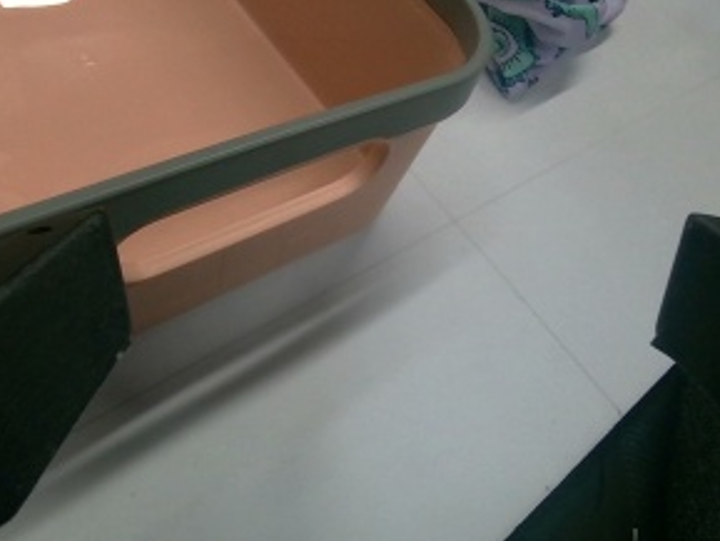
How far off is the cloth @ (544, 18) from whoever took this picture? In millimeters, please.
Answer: Close to 272 mm.
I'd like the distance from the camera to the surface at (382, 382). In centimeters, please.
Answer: It's about 19.2 cm away.
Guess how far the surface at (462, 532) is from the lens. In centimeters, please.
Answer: 17.2 cm or so.
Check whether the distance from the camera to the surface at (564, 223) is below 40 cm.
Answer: yes
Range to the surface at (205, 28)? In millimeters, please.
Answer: It's 266 mm away.
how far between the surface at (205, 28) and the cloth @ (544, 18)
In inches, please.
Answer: They're about 6.6 in apart.
